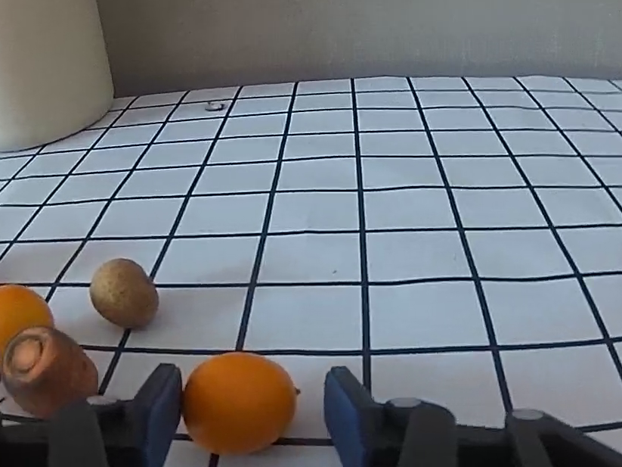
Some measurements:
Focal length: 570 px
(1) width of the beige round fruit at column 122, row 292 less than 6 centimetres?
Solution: yes
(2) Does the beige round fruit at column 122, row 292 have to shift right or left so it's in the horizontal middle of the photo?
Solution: right
